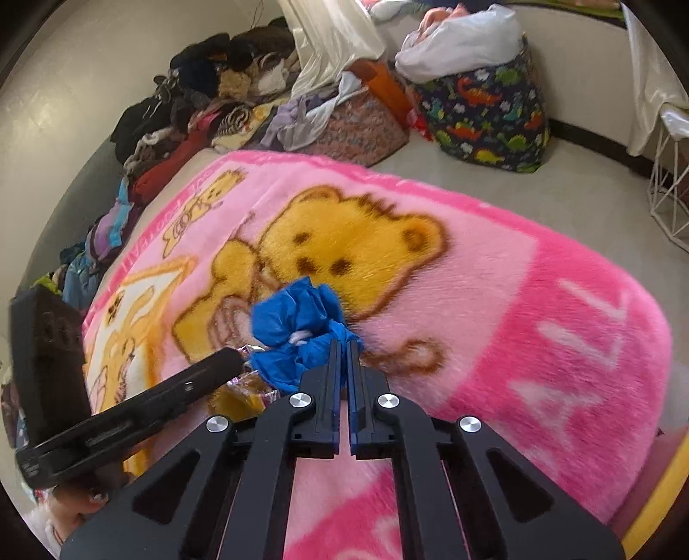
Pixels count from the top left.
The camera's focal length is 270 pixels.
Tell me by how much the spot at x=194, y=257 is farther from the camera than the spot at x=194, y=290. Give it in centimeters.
approximately 7.3 cm
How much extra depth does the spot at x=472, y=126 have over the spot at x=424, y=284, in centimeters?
approximately 57.8 cm
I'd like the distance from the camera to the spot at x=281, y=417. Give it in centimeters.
approximately 7.0 cm
